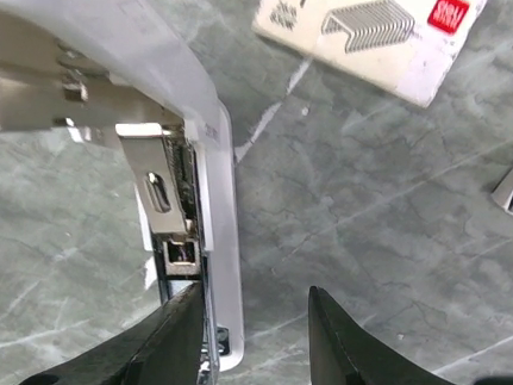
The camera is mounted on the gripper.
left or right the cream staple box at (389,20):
right
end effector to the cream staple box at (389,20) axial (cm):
4.0
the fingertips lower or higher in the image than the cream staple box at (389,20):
lower
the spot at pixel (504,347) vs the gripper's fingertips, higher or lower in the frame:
lower
